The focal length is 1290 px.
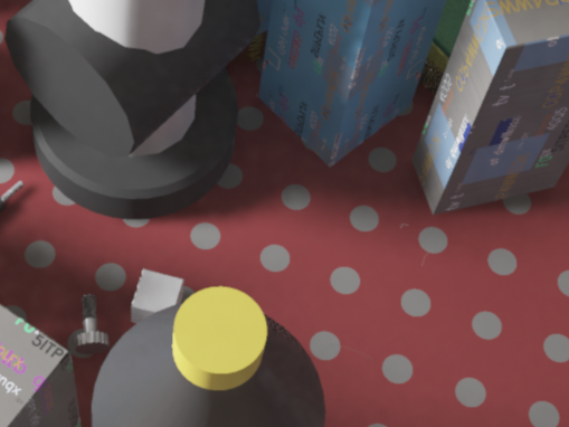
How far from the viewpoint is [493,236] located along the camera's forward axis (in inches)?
31.29

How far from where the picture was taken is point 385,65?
73.8 centimetres

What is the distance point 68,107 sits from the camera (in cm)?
70.3

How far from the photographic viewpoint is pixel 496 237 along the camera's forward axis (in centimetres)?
79.5

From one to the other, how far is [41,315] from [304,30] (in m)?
0.22

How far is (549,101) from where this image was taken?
70.3cm

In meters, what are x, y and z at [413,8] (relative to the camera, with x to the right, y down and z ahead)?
(0.070, -0.112, 0.702)

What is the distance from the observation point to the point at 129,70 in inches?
25.72

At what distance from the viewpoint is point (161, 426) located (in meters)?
0.44

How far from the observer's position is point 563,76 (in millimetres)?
682

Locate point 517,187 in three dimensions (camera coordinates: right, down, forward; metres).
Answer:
(0.144, -0.016, 0.797)

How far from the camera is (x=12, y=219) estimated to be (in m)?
0.77

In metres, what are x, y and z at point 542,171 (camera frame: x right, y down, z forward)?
(0.158, -0.026, 0.787)
